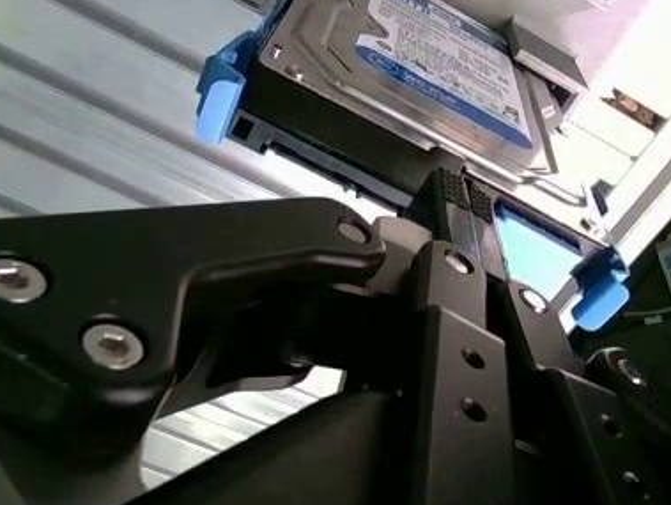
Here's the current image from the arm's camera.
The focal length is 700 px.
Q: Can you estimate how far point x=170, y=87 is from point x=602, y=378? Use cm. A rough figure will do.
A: 27
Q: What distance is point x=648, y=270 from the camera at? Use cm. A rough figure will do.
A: 125
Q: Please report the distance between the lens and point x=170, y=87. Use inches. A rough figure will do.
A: 13
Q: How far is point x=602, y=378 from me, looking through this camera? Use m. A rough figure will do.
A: 0.11
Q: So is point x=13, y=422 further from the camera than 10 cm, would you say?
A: No.
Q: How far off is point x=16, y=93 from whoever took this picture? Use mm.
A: 345
